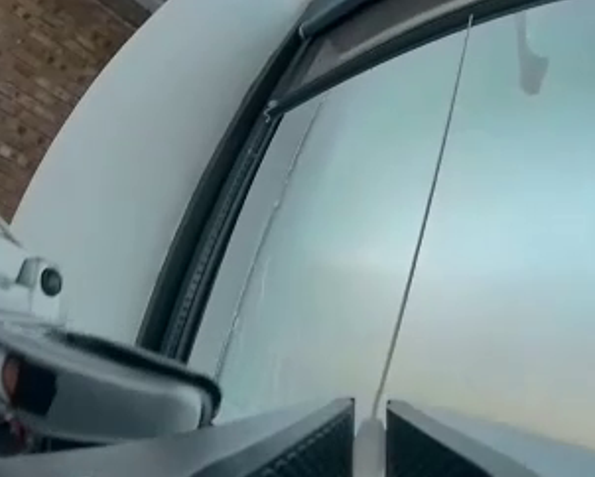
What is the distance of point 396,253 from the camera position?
283mm

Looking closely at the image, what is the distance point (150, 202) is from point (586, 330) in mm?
581

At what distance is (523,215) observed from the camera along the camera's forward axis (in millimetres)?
196

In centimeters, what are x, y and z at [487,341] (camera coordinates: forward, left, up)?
(18.1, -13.7, -7.7)

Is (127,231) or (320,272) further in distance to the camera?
(127,231)

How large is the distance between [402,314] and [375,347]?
41mm

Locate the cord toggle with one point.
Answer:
[373, 472]

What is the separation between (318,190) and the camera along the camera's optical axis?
0.444m

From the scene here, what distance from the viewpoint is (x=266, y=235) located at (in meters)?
0.509

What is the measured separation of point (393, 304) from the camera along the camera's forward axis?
262 mm

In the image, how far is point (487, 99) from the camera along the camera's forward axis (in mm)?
271

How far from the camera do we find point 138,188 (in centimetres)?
48.6

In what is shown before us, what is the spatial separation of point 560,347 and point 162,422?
0.749ft

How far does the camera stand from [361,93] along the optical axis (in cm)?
48.1

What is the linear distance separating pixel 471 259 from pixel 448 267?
0.073 ft

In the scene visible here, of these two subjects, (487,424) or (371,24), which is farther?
(371,24)

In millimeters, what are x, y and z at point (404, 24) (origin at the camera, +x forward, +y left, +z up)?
(482, -186, 420)

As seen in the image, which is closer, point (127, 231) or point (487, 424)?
point (487, 424)
